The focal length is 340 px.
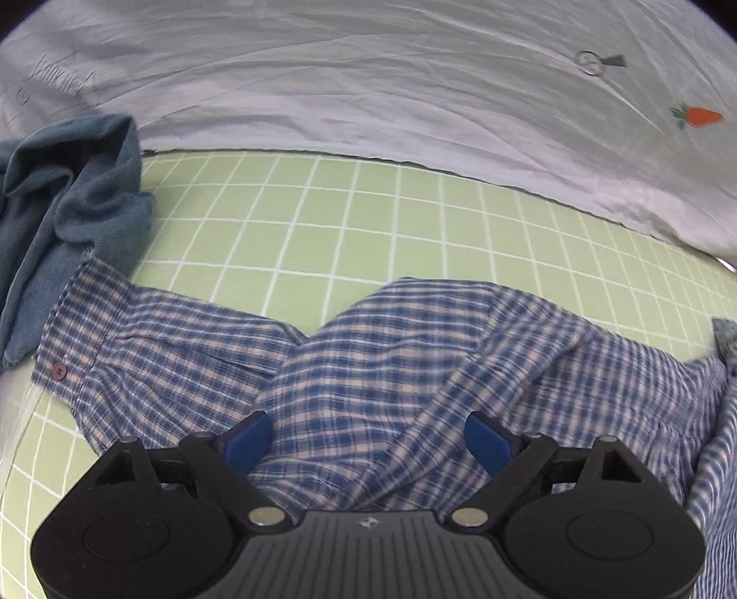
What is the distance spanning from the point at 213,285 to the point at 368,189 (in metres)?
0.149

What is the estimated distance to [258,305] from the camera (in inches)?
8.32

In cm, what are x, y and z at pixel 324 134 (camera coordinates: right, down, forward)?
(-4.3, -19.6, 29.5)

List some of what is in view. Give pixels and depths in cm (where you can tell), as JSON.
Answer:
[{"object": "small carrot motif", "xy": [697, 116]}, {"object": "blue plaid shirt", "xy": [368, 349]}, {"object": "pale sheet", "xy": [368, 78], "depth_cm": 26.6}, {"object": "green gridded mat", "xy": [322, 221], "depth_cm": 25.0}]

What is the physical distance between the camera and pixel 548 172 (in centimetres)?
29.5

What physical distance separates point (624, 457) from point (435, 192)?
0.851 ft

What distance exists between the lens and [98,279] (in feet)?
0.598

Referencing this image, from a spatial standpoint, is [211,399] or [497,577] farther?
[211,399]

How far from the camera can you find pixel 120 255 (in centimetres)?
19.7

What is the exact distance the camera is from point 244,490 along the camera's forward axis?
69 mm

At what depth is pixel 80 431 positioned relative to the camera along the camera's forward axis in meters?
0.156

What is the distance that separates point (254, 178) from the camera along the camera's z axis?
27.3cm

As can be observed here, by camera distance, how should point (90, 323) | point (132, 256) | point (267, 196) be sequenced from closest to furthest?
point (90, 323)
point (132, 256)
point (267, 196)

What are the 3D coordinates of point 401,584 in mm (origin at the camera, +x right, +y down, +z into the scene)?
(5, 39, 43)

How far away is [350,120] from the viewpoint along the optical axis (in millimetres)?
291

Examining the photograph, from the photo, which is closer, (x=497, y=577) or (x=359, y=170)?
(x=497, y=577)

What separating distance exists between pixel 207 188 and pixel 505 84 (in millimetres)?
298

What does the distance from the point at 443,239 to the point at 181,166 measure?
0.885ft
